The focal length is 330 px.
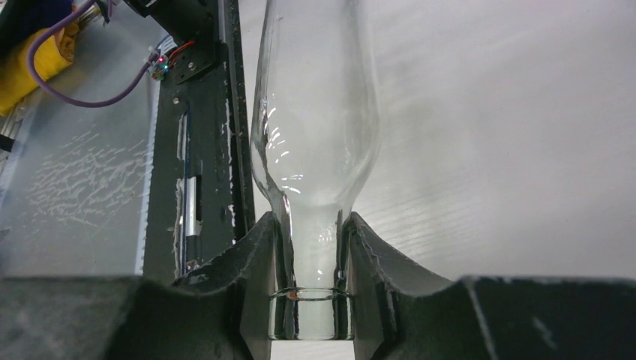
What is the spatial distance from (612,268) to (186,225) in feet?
1.085

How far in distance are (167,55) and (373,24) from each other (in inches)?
12.85

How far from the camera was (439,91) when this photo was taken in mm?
268

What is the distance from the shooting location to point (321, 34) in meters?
0.138

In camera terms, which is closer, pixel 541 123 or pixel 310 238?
pixel 310 238

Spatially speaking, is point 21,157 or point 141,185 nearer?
point 141,185

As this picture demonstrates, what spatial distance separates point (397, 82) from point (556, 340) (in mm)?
283

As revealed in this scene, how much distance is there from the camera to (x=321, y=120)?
0.413 ft

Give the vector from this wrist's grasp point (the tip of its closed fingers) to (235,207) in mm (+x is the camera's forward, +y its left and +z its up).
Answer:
(164, 76, -9)

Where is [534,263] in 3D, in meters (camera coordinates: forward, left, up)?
(0.191, -0.130, -0.049)

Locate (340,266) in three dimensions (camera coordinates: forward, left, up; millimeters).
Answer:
(117, -9, -31)

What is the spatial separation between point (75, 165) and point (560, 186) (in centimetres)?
58.7

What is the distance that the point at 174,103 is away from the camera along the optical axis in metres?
0.430

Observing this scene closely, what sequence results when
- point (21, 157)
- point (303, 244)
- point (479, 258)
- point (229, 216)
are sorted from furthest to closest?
1. point (21, 157)
2. point (229, 216)
3. point (479, 258)
4. point (303, 244)

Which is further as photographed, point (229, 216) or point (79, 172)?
point (79, 172)

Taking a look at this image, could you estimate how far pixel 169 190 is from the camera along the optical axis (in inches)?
14.19

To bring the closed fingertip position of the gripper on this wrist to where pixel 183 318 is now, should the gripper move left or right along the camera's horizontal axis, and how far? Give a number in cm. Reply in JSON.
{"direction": "left", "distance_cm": 1.8}

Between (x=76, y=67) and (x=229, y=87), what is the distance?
0.474 metres

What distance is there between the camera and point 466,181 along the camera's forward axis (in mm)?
228

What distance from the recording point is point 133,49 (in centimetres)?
56.5

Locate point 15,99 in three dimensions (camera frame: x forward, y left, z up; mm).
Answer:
(710, 664, 180)

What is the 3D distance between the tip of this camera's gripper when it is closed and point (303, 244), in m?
0.034

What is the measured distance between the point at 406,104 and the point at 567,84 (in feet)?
0.366

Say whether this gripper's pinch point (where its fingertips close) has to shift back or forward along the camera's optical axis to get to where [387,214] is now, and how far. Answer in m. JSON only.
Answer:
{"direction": "forward", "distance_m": 0.095}

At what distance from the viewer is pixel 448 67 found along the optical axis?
274 mm

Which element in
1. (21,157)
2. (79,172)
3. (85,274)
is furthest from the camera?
(21,157)

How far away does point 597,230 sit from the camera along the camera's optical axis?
0.606 ft
